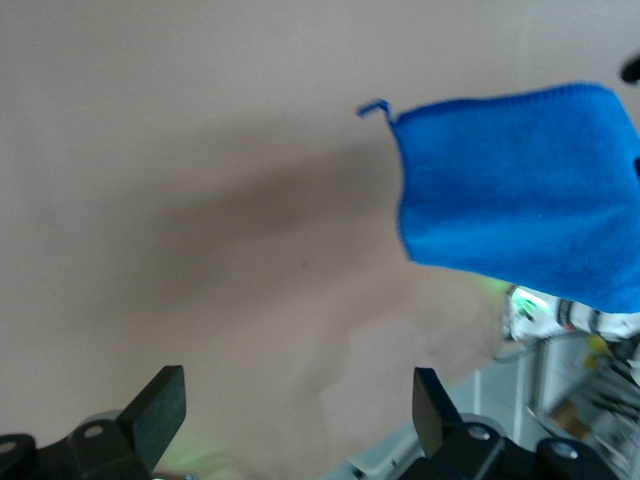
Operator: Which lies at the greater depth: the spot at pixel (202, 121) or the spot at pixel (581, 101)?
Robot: the spot at pixel (202, 121)
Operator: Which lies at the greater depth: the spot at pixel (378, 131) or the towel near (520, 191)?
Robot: the spot at pixel (378, 131)
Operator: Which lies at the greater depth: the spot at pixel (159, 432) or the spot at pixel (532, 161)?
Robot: the spot at pixel (532, 161)
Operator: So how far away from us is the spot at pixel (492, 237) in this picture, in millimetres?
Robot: 309 mm
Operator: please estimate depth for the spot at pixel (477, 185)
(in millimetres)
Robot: 310 mm
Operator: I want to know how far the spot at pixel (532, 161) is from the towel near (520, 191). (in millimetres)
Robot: 24 mm
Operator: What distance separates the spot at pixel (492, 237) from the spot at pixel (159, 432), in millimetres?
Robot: 271 mm
